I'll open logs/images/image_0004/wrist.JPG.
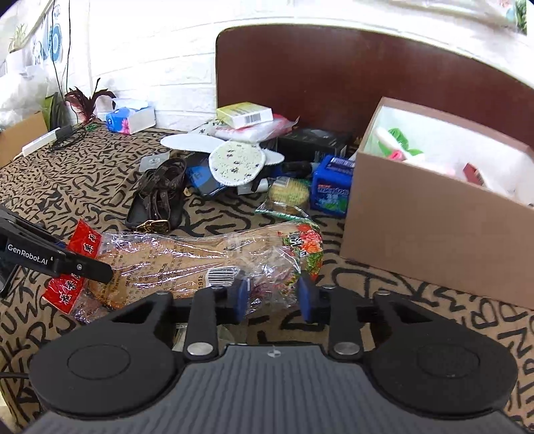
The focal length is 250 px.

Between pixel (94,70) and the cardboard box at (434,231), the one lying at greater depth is pixel (94,70).
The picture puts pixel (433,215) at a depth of 17 cm.
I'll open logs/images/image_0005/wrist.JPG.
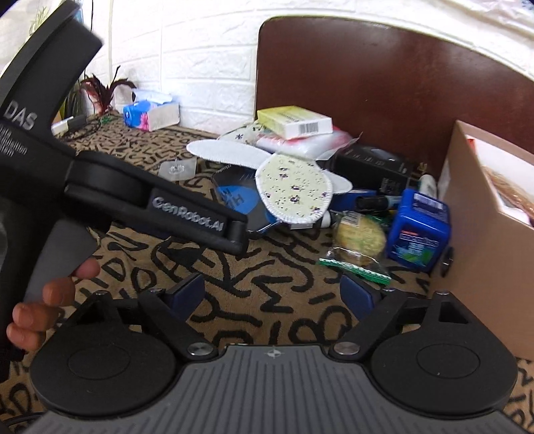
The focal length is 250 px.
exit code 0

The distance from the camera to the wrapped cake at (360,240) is 21 cm.
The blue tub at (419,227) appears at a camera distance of 18 cm.
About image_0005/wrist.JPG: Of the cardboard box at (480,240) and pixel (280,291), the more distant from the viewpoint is pixel (280,291).
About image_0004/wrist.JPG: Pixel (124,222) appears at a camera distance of 27 cm.
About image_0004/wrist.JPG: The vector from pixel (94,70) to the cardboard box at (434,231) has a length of 104 cm.
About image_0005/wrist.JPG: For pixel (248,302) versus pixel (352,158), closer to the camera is pixel (248,302).
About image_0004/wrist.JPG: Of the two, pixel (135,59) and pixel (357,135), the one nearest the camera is pixel (357,135).
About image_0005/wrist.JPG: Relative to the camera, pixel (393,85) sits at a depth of 29 cm.
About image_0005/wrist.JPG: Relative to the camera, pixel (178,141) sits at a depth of 44 cm.
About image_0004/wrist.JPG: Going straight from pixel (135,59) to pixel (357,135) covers 64 cm.
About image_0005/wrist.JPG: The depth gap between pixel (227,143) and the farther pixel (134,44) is 19 cm.
